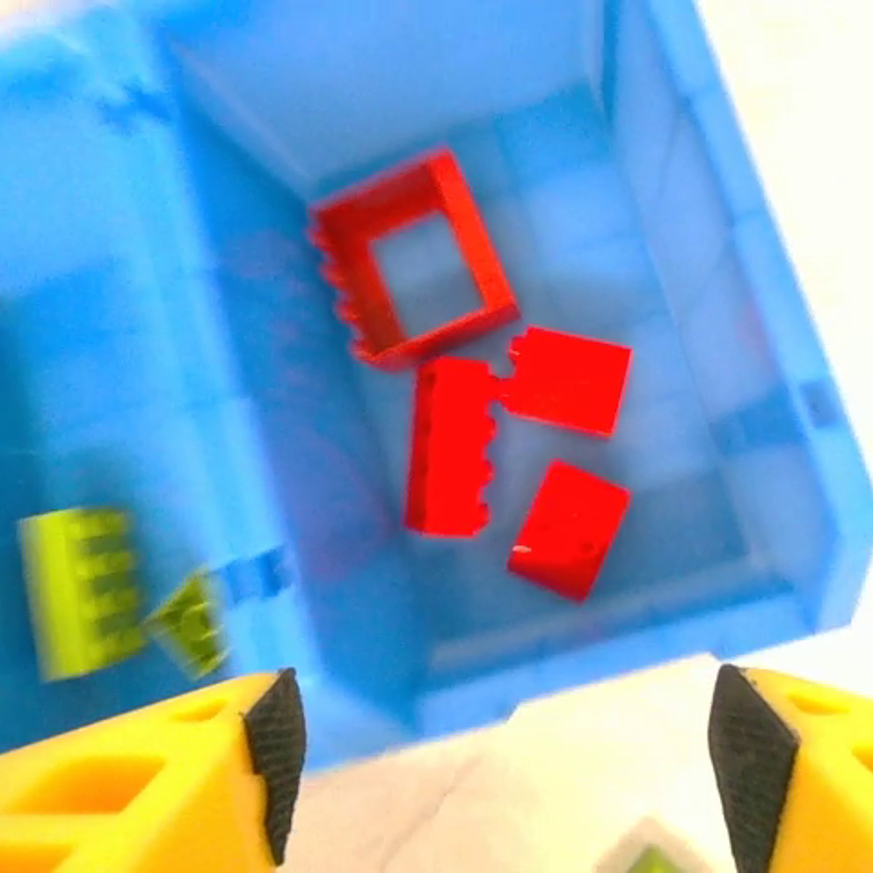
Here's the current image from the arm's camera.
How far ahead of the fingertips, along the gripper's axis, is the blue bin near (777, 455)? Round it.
4 in
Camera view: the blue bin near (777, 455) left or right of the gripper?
right
